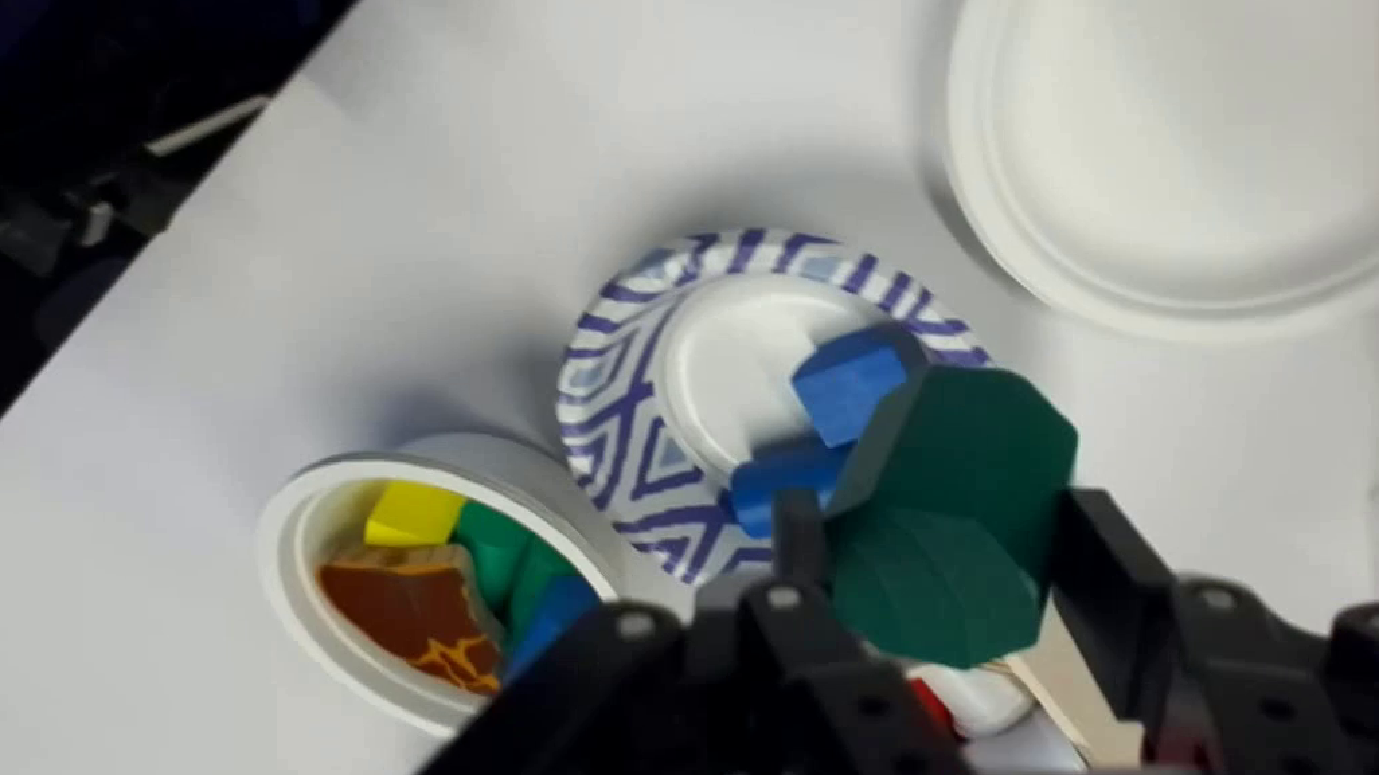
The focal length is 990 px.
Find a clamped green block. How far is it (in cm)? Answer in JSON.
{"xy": [944, 508], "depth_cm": 15.5}
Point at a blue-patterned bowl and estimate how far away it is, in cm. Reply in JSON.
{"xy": [657, 494], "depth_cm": 36.9}
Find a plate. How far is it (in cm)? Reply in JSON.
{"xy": [711, 317], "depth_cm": 34.1}
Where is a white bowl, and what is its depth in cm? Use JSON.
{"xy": [477, 465], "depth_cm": 35.7}
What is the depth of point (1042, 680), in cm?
32.5
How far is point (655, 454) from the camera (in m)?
0.369
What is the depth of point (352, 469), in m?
0.340
